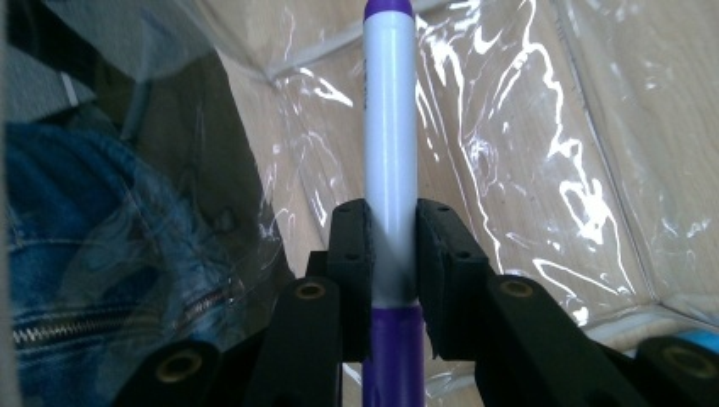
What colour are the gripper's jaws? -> The gripper's jaws are black.
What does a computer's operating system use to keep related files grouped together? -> Folders, also called directories
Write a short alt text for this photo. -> A robot gripper holds a marker upright above a clear plastic bag or container.
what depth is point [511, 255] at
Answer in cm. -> 24
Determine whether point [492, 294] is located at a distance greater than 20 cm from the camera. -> no
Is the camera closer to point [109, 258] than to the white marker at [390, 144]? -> no
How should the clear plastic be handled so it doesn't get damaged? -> Handle it gently and keep sharp edges away from it so it doesn't tear or get scratched.
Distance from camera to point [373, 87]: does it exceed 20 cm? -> no
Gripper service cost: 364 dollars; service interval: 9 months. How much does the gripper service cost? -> 364 dollars
